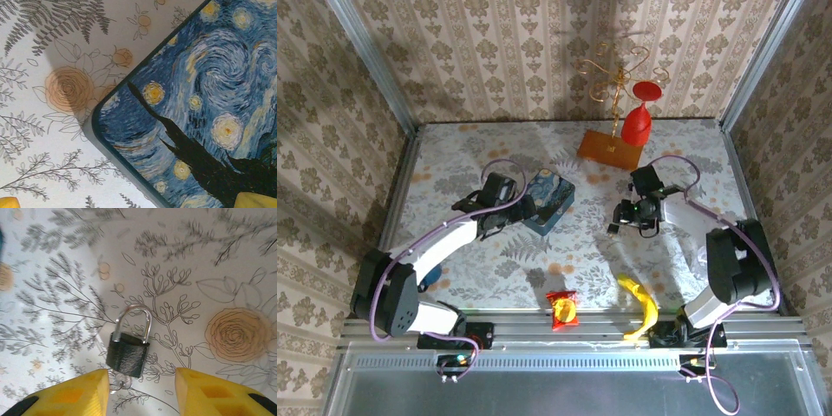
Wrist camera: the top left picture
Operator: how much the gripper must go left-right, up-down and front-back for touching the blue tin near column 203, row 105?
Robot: 47mm to the right / 27mm up / 54mm forward.
